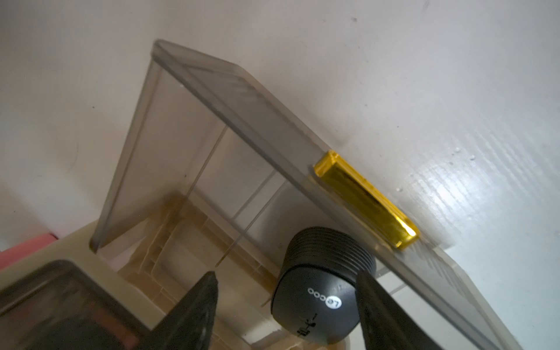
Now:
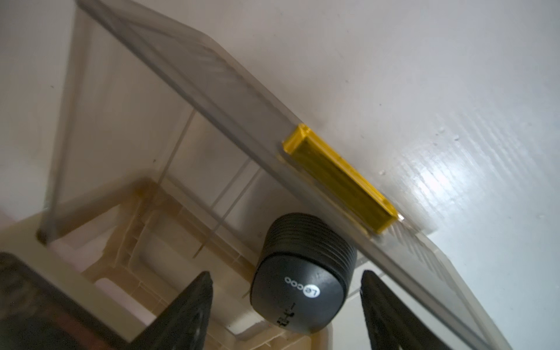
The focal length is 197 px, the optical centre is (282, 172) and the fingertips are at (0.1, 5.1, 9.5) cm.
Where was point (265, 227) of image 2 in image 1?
[286, 239]
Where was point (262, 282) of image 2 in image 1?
[284, 293]
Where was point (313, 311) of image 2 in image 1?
[333, 321]
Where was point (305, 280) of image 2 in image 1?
[327, 292]
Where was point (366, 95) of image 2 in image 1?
[384, 117]
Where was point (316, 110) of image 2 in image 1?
[336, 131]
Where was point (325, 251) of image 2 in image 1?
[347, 264]
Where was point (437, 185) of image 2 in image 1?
[453, 202]
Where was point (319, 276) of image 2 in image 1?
[341, 288]
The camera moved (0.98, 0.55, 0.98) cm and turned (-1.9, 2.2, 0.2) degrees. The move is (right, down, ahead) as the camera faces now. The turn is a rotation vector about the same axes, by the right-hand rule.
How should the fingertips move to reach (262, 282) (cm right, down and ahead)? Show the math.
Match in image 1: (284, 293)
Lens distortion: small
Corrected for the turn = (284, 293) rotated by (1.9, -2.2, -0.2) degrees = (277, 284)
Parallax in x = 277 - 262 = 15 px
Pixels from centre = 277 - 282 = -5 px
Depth = (focal length * move right - pixels from centre * move ahead) / parallax = (197 * 0.98 - (-5) * 0.98) / 15 = (193.06 - (-4.9)) / 15 = 197.96 / 15 = 13.2 cm
Right of the camera ~ -1.4 cm
Down from the camera ~ 6.9 cm
Offset = (right, down, depth) - fingertips = (-1.4, 6.9, 13.2) - (0.1, 5.1, 9.5) = (-1.5, 1.8, 3.7) cm
Between the fingers? no
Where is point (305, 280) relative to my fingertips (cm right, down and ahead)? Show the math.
Match in image 1: (327, 292)
Lens distortion: small
Corrected for the turn = (327, 292) rotated by (1.9, -2.2, -0.2) degrees = (319, 282)
Parallax in x = 319 - 305 = 14 px
Pixels from centre = 319 - 282 = 37 px
Depth = (focal length * move right - pixels from centre * move ahead) / parallax = (197 * 0.98 - 37 * 0.98) / 14 = (193.06 - 36.26) / 14 = 156.8 / 14 = 11.2 cm
Right of the camera ~ 1.3 cm
Down from the camera ~ 5.8 cm
Offset = (right, down, depth) - fingertips = (1.3, 5.8, 11.2) - (0.1, 5.1, 9.5) = (1.2, 0.7, 1.7) cm
Between the fingers? maybe
